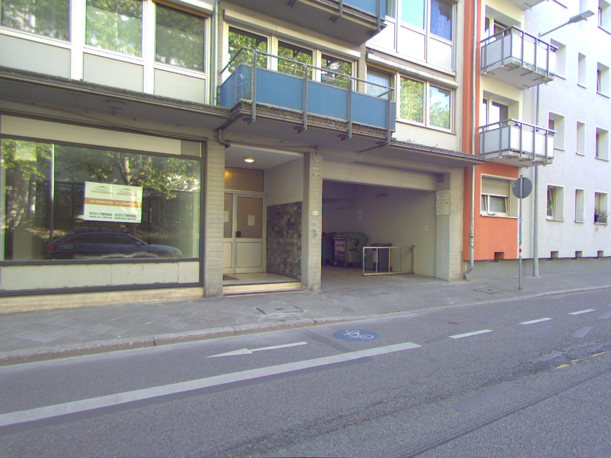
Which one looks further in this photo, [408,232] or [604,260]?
[604,260]

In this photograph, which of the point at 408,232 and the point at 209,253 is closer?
the point at 209,253

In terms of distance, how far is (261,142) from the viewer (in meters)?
8.85

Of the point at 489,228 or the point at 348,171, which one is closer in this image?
the point at 348,171

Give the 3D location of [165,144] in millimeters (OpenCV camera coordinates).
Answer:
(-2896, -1687, 7830)

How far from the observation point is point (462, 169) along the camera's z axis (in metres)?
12.3

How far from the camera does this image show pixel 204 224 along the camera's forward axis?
8.16 metres

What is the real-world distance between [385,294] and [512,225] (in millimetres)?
7197

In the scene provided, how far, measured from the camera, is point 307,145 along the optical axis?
9462 mm

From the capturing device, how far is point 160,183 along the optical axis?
1268 centimetres

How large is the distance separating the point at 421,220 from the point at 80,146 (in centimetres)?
1037

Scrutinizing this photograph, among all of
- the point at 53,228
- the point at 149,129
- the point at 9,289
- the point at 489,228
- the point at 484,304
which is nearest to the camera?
the point at 9,289

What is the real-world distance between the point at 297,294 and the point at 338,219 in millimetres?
9296

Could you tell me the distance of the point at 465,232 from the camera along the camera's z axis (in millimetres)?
12223

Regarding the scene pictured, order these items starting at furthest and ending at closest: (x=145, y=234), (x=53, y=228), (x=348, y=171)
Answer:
(x=53, y=228)
(x=145, y=234)
(x=348, y=171)

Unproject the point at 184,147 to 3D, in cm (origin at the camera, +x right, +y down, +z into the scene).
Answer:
(-259, -166, 805)

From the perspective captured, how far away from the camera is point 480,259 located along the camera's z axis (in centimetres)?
1296

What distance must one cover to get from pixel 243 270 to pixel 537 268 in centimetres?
1152

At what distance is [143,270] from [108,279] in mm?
652

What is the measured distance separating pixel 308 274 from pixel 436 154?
16.1ft

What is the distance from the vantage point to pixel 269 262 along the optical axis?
11.5 meters

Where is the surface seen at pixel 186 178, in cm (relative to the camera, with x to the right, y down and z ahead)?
(-283, -115, 899)

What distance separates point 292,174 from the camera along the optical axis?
10014 millimetres
